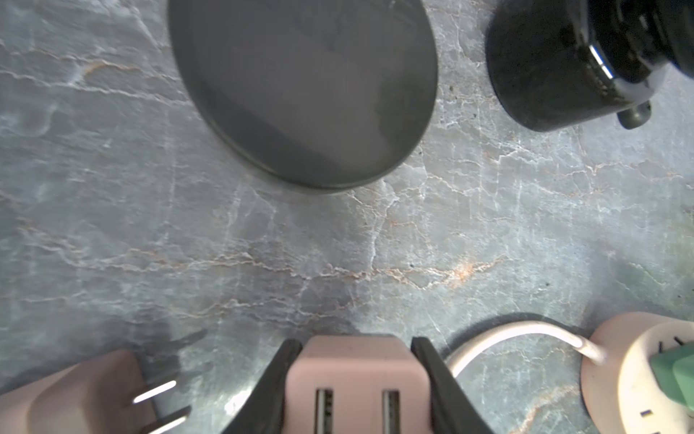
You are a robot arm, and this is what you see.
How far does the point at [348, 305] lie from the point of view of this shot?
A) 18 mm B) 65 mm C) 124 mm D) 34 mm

C)

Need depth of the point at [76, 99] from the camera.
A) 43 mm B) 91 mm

B)

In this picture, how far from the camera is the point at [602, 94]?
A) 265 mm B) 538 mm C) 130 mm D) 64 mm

C)

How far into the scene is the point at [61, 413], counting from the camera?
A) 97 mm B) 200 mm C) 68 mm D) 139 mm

C)

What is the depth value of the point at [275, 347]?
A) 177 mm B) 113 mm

B)

